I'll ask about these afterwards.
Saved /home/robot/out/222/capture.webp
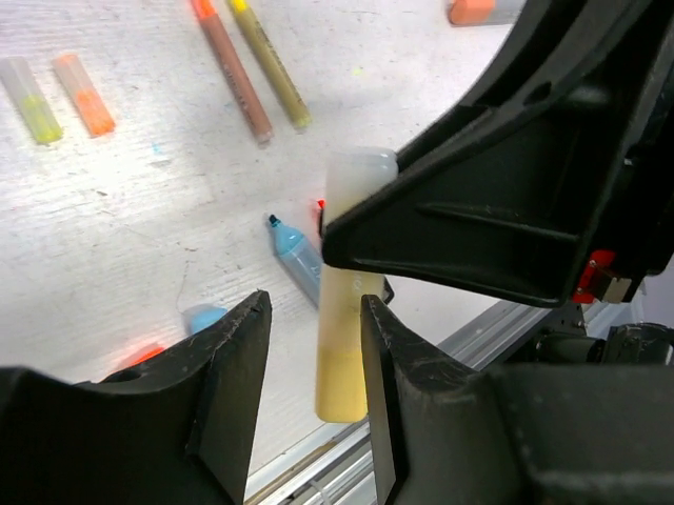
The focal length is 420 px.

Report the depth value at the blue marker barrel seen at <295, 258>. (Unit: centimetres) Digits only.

28.0

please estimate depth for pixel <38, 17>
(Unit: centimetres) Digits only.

21.0

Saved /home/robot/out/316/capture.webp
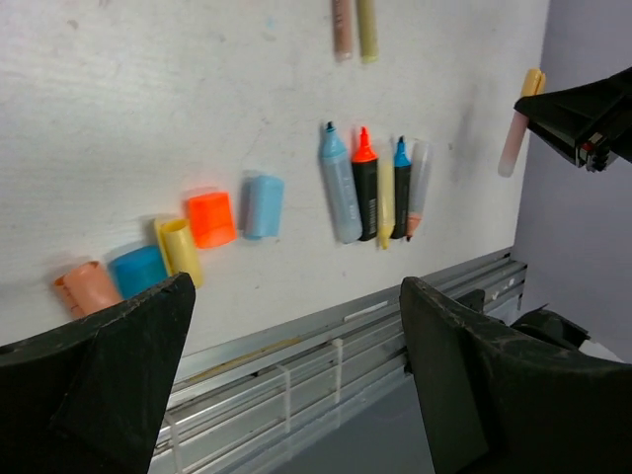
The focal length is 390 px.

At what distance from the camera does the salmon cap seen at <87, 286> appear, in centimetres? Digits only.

18.9

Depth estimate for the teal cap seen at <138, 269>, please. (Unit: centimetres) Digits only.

21.0

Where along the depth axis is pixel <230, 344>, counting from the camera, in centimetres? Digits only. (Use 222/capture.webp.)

9.6

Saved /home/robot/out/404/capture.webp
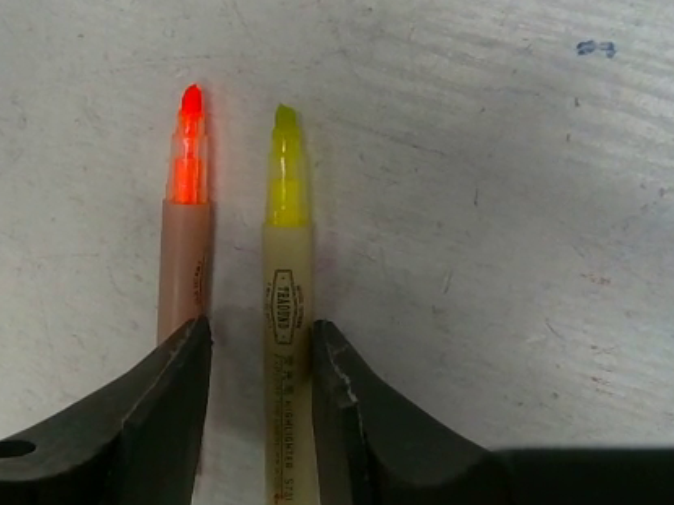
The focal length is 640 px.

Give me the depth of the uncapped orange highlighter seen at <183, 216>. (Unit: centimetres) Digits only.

14.3

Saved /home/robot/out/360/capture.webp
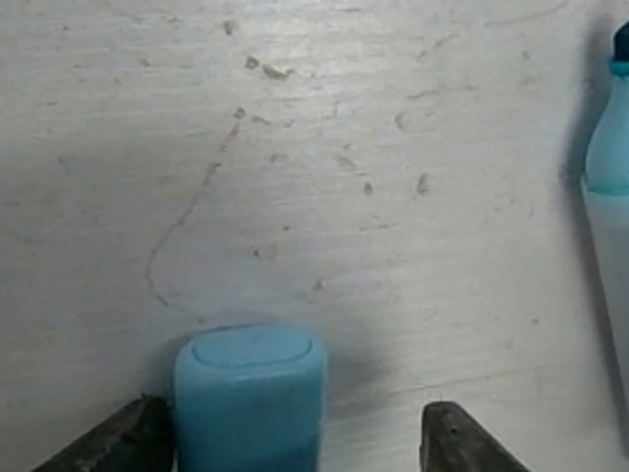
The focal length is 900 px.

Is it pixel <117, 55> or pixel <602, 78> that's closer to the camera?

pixel <117, 55>

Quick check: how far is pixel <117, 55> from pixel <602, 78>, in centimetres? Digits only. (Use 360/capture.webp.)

7.9

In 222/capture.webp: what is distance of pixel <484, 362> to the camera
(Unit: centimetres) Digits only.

41.2

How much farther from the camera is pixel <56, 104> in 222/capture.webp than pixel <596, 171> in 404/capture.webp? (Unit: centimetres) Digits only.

8.4

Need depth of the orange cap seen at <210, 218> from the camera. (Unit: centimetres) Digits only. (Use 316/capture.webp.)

23.6

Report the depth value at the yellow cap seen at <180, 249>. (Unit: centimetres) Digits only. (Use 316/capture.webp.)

21.7

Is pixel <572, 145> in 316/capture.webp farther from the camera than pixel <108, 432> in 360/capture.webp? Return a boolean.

true

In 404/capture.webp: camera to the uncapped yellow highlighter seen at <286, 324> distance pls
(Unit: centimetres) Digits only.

14.4

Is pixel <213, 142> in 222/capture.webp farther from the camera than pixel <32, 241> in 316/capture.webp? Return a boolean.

true

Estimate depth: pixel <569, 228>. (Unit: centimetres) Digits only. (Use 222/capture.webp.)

12.6

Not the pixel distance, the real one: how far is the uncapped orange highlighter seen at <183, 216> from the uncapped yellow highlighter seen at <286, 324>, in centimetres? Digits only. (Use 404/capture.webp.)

3.4

